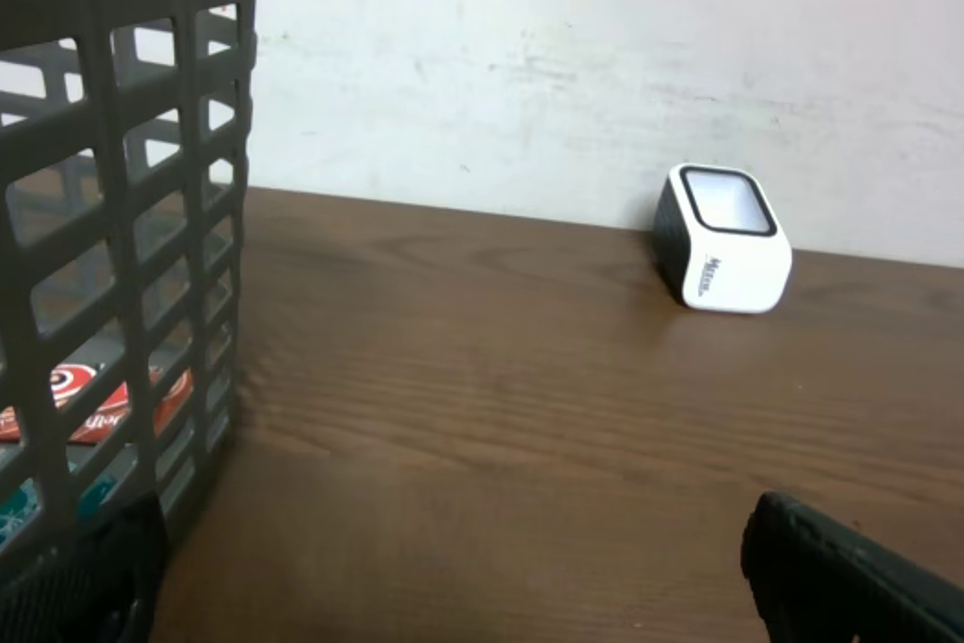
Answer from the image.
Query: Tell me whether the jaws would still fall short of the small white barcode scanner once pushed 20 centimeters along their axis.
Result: yes
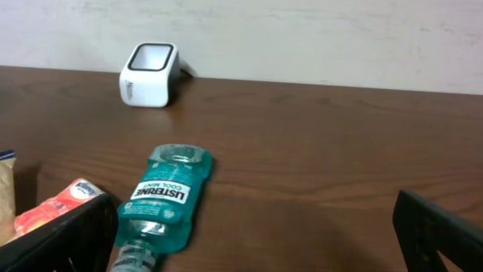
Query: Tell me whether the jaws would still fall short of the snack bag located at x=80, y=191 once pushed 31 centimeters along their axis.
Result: no
